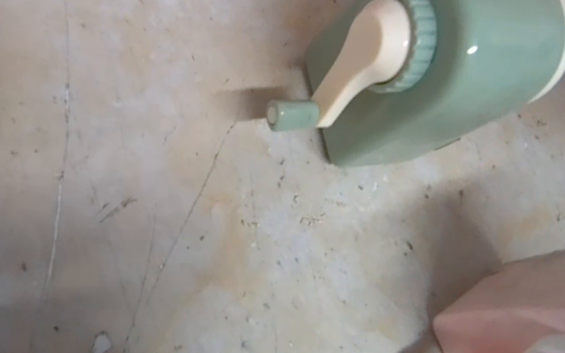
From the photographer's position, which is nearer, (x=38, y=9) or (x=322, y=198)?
(x=38, y=9)

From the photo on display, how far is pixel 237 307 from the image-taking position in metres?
0.18

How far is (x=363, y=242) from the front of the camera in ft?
0.73

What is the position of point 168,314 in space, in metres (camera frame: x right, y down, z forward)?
(-0.042, 0.047, 0.171)

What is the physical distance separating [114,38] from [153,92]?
26 millimetres

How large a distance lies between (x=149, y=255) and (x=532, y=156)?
23.1 centimetres

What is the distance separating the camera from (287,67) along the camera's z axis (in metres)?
0.23

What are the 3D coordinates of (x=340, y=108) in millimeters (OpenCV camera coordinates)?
(21, -25, 195)

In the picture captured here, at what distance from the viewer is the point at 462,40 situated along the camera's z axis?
0.16 metres

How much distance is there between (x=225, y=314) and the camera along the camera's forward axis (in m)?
0.18

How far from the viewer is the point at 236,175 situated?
0.660 feet

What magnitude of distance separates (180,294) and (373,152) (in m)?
0.10

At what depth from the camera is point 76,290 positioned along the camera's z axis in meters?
0.16

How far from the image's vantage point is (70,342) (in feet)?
0.50

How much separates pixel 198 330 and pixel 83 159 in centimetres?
7.2

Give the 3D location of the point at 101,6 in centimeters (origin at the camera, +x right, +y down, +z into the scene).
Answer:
(-7.4, -6.5, 19.2)

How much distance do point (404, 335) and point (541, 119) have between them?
168 mm

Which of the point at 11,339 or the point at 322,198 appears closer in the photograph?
the point at 11,339

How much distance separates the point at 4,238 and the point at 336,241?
132 mm

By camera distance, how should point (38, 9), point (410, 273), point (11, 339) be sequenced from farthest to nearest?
point (410, 273) > point (38, 9) > point (11, 339)

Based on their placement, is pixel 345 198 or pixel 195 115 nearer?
pixel 195 115

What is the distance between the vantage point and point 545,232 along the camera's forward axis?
0.939ft

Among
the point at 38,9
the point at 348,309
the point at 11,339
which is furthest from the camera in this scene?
the point at 348,309
